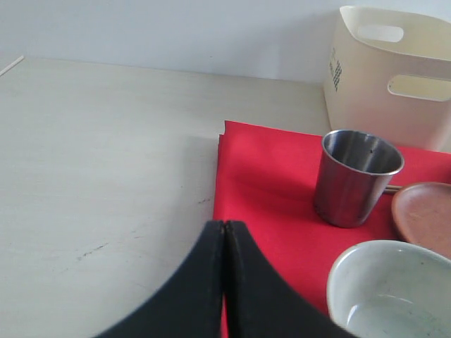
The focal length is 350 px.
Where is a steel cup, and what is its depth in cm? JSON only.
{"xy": [355, 176], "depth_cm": 31.3}
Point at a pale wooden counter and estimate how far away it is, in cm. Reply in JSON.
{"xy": [105, 141], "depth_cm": 46.9}
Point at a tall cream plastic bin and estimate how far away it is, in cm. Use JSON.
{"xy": [394, 70], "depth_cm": 41.9}
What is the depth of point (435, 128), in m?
0.458
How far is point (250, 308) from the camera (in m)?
0.068
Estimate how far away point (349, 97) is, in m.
0.487
